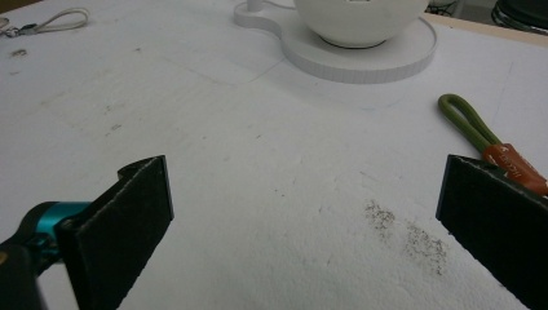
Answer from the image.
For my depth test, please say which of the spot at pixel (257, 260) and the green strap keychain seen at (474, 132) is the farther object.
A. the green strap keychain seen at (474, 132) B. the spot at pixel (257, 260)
A
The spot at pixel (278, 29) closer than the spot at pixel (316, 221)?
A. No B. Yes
A
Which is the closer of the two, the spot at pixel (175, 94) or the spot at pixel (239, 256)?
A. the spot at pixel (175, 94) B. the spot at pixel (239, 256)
B
